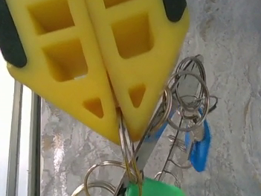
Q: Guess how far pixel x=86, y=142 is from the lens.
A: Roughly 25 centimeters.
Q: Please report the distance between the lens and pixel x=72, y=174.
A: The depth is 23 centimeters.
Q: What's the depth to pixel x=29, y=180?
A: I'd say 24 centimeters.
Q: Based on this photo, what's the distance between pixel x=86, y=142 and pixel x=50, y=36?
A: Roughly 18 centimeters in a straight line.
